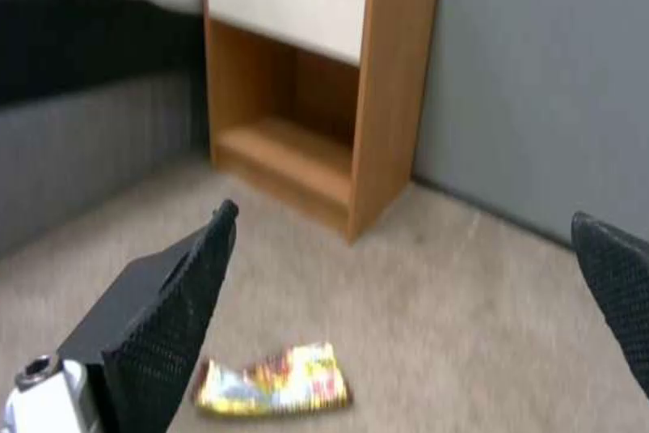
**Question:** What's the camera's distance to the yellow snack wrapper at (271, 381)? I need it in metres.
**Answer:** 0.51 m.

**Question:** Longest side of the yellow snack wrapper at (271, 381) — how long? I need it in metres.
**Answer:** 0.18 m.

